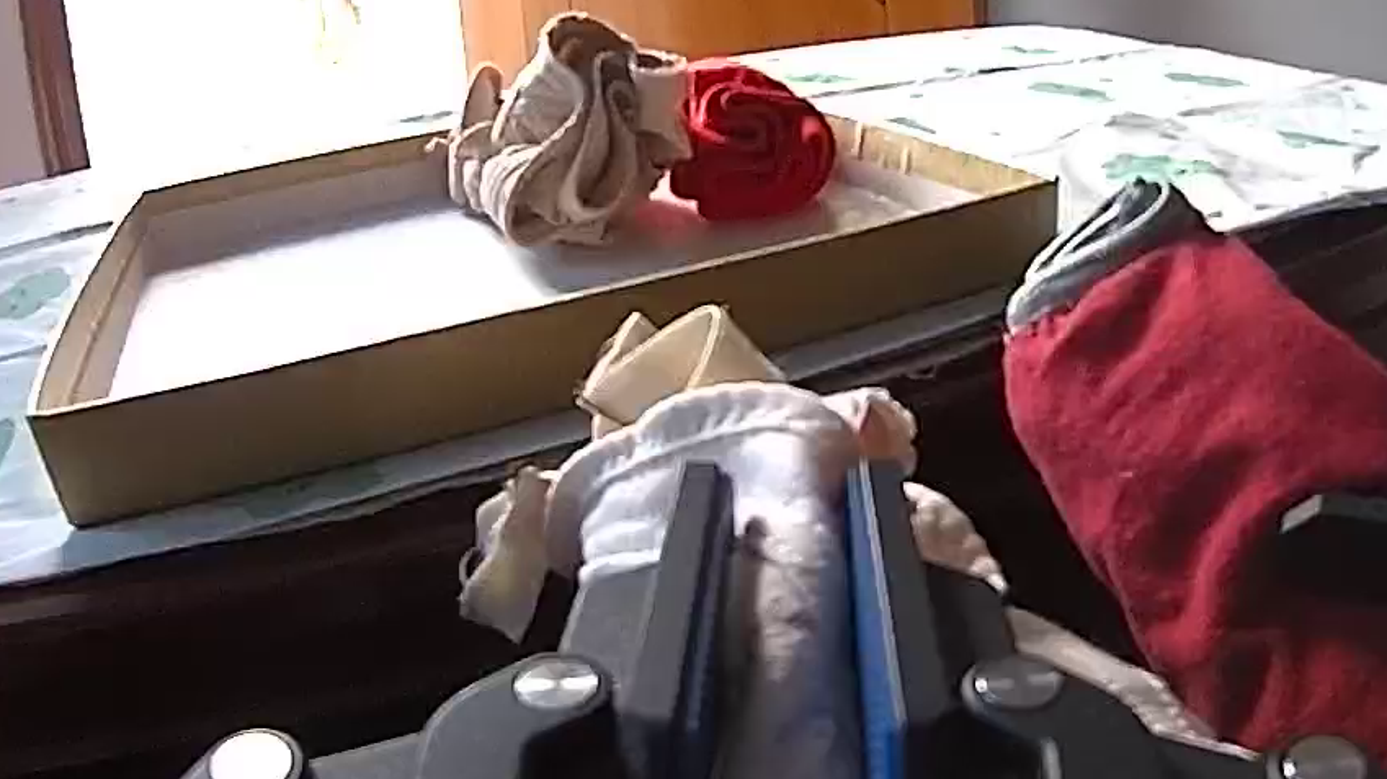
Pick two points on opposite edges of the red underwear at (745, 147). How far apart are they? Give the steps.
True size ≈ 6.0 cm
Opposite edges: (690, 136), (836, 165)
Apparent size = sqrt((836 - 690)^2 + (165 - 136)^2) = 149 px
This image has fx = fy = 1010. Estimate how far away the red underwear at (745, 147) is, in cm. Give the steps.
Distance from the camera = focal length * true size / apparent size = 1010 * 6.0 / 149 = 40.7 cm
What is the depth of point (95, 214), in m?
0.47
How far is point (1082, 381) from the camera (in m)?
0.23
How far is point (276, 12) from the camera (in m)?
2.19
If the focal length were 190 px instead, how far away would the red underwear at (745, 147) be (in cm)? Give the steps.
Distance from the camera = focal length * true size / apparent size = 190 * 6.0 / 149 = 7.7 cm
